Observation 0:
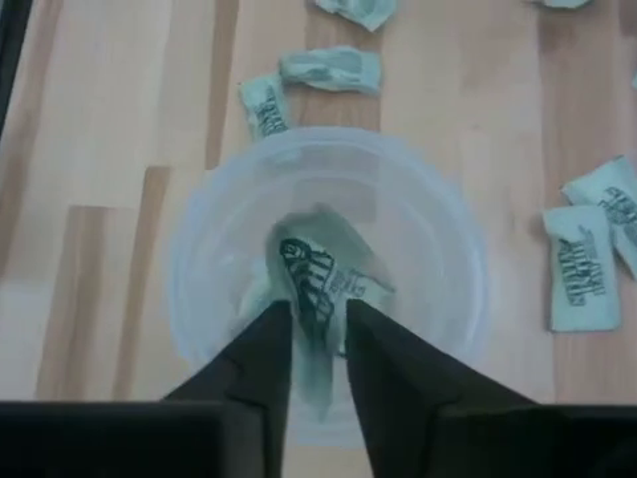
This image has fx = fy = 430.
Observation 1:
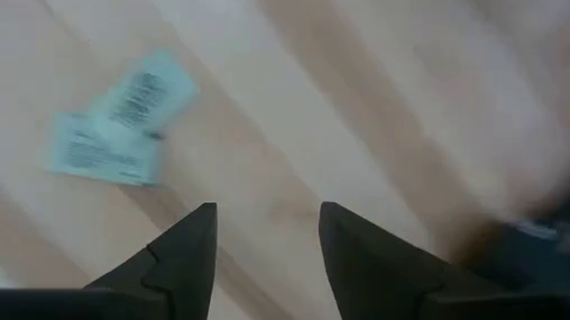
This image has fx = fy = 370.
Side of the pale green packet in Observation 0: right.
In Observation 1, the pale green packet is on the left.
